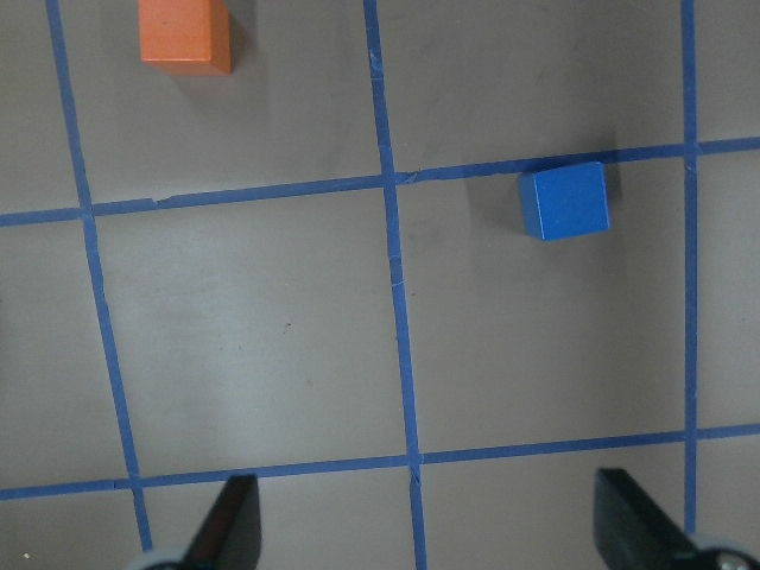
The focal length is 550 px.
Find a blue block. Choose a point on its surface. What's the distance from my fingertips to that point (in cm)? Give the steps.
Where the fingertips would meet: pixel (424, 487), depth ~ 16.0 cm
Blue block: pixel (563, 201), depth ~ 38.8 cm
Forward = object depth - fingertip depth = 38.8 - 16.0 = 22.8 cm
Right of the fingertips ~ 11.4 cm
Down from the fingertips ~ -11.7 cm
Straight-line distance = sqrt(forward**2 + right**2 + down**2) = sqrt(22.8**2 + 11.4**2 + (-11.7)**2) = 28.0 cm
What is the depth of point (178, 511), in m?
0.49
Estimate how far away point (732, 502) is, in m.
0.48
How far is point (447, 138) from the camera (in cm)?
43.1
